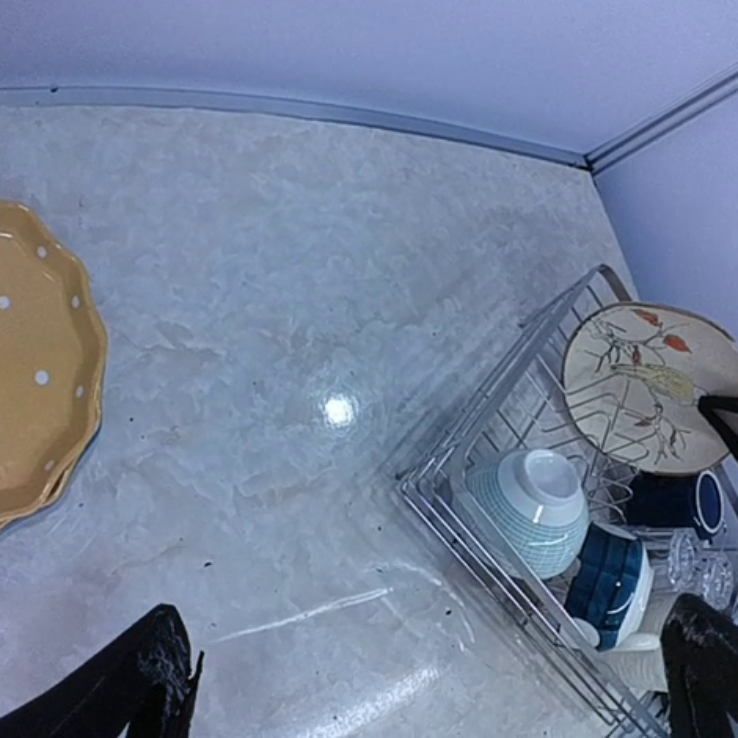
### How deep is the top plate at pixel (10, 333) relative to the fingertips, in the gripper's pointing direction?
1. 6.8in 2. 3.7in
1. 6.8in

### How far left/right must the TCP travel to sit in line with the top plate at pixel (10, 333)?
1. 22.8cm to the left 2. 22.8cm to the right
1. 22.8cm to the left

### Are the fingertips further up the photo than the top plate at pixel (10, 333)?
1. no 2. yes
1. no

